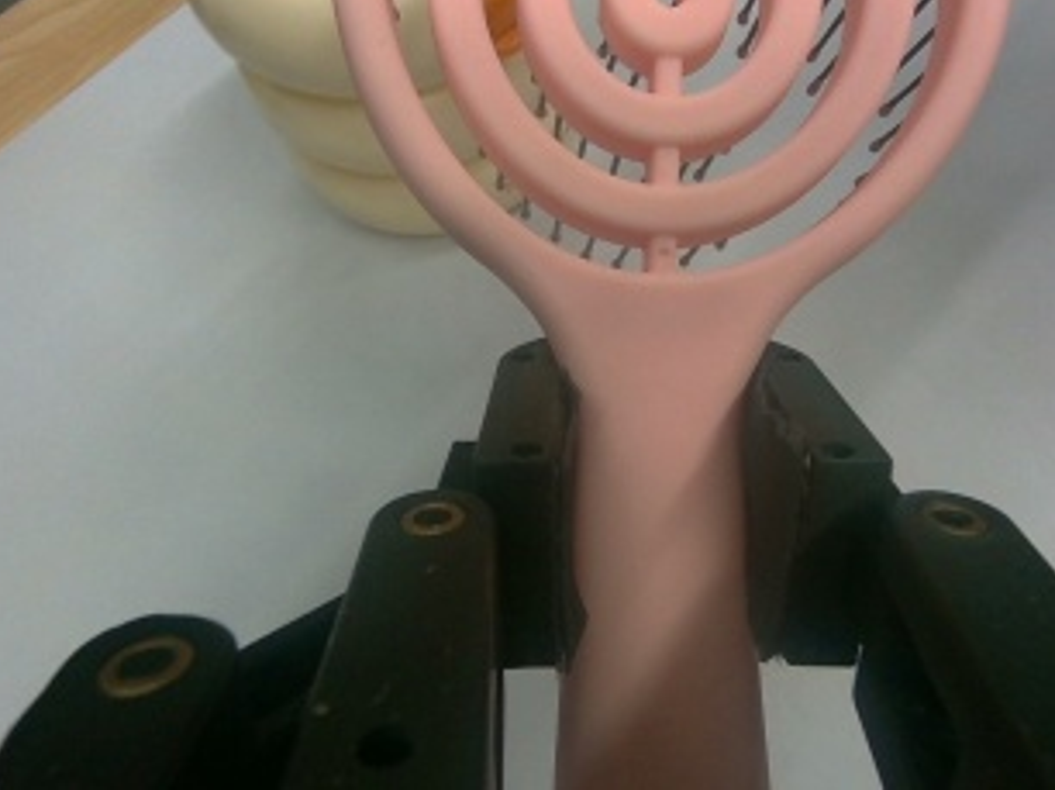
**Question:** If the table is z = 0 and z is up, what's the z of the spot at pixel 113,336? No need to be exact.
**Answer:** 0 millimetres.

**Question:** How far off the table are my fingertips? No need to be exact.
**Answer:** 111 millimetres.

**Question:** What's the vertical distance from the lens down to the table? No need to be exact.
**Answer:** 219 millimetres.

